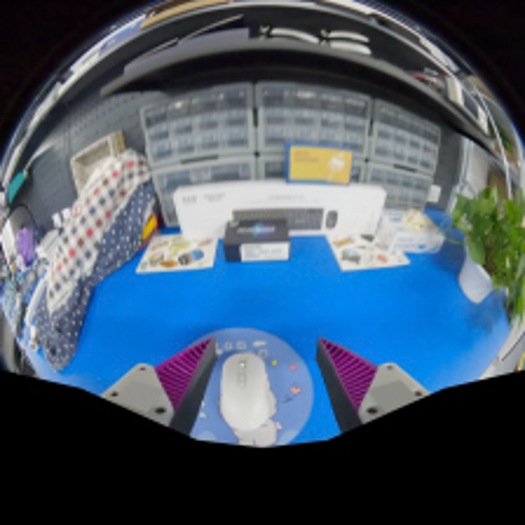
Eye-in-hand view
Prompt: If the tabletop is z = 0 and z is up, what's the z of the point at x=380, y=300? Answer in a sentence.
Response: Its height is 0.0 cm.

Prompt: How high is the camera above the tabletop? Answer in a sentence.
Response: The camera is at 30.6 cm.

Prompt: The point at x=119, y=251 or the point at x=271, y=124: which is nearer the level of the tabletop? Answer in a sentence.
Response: It's the point at x=119, y=251.

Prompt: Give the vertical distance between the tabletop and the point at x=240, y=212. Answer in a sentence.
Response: Its height is 7.4 cm.

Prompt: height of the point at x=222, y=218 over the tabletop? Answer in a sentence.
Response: Its height is 6.1 cm.

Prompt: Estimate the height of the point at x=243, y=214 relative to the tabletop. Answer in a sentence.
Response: Its height is 6.9 cm.

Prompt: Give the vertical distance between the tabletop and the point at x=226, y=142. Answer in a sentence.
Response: It's 23.3 cm up.

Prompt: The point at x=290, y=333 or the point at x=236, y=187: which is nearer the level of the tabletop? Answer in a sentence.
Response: The point at x=290, y=333 is lower.

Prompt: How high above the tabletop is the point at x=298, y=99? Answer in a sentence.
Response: Its height is 33.9 cm.

